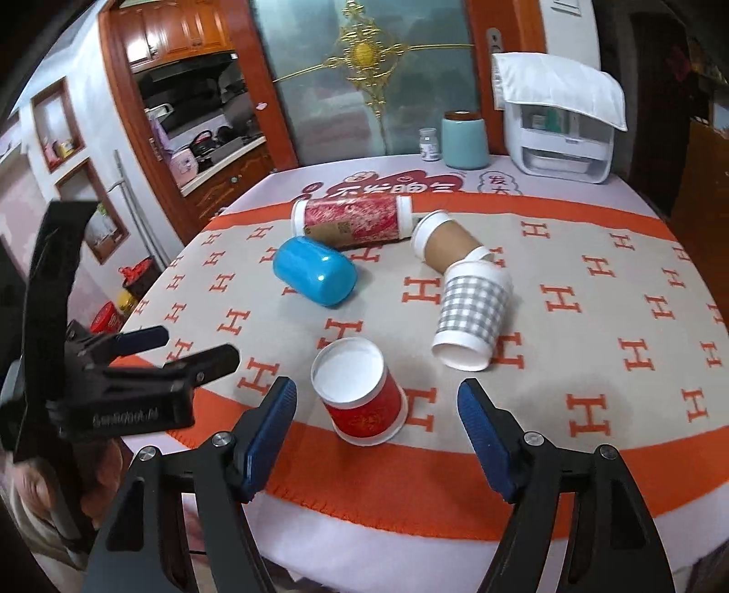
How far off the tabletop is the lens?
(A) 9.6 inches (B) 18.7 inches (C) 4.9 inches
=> A
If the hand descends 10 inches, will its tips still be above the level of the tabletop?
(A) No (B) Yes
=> A
